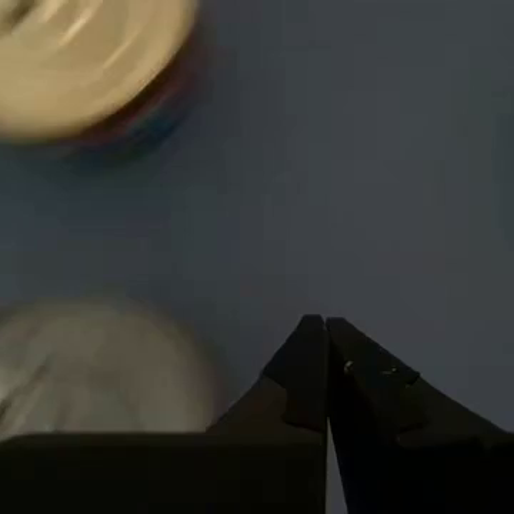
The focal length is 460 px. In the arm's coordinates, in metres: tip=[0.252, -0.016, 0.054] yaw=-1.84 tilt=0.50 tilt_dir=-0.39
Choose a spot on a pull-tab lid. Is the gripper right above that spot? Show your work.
Pull-tab lid: pixel (23, 69)
Going straight down, the gripper lands at: (308, 339)
Offset right in the image ≈ -0.080 m
Offset up in the image ≈ 0.071 m
Image right, in the arm's axes = (cos(yaw), sin(yaw)) = (cos(-1.84), sin(-1.84)) = (-0.266, -0.964)
Image up, in the arm's axes = (-sin(yaw), cos(yaw)) = (0.964, -0.266)
Move = offset right * image right + offset up * image up = -0.080 * (-0.266, -0.964) + 0.071 * (0.964, -0.266) = (0.090, 0.058) m
New position = tip + move = (0.252, -0.016) + (0.090, 0.058) = (0.342, 0.042) m
Distance to move = sqrt(0.090^2 + 0.058^2) = 0.107 m
Lined up (within 0.02 m)? 0.107 >= 0.02, so no
